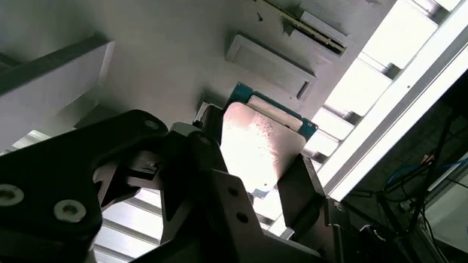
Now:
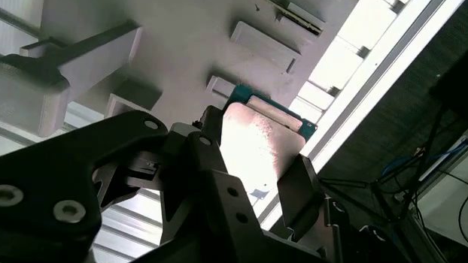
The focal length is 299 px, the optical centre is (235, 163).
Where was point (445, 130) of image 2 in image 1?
[454, 137]
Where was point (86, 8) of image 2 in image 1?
[42, 18]
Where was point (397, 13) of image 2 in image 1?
[439, 24]
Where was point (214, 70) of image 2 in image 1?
[206, 94]
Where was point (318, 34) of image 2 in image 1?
[340, 52]
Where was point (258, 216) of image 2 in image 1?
hidden
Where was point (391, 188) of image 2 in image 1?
[397, 197]
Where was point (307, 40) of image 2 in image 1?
[324, 58]
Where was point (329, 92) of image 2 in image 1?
[346, 118]
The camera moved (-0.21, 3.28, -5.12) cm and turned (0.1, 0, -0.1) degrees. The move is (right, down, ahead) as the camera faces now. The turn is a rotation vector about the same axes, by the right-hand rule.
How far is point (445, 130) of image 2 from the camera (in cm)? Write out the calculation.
In image 1: (454, 137)
Lens distortion: small
With the camera's turn undone = (454, 137) rotated by (-0.1, 0, 0.1) degrees = (454, 138)
Disparity in x = 454 - 445 = 9 px, too small to triangulate
Depth: about 116.8 cm
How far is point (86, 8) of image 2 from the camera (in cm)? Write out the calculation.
In image 1: (42, 18)
Lens distortion: small
With the camera's turn undone = (42, 18) rotated by (-0.1, 0, 0.1) degrees = (42, 18)
Disparity in x = 42 - 86 = -44 px
Pixels from centre = 42 - 235 = -193 px
Depth = (focal length * move right - pixels from centre * move ahead) / disparity = (299 * (-0.21) - (-193) * (-5.12)) / (-44) = (-62.79 - 988.16) / (-44) = -1050.95 / (-44) = 23.9 cm
